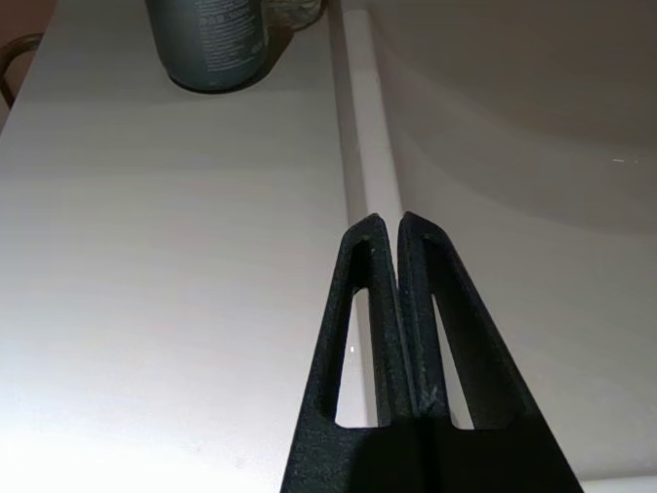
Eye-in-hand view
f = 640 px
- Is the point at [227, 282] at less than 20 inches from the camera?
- Yep
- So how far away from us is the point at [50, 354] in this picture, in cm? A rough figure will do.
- 30 centimetres
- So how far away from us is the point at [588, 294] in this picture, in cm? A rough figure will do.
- 38 centimetres
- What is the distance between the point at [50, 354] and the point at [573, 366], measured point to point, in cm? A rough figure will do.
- 27 centimetres
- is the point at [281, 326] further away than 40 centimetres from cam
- Nope
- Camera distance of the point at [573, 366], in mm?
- 343 millimetres
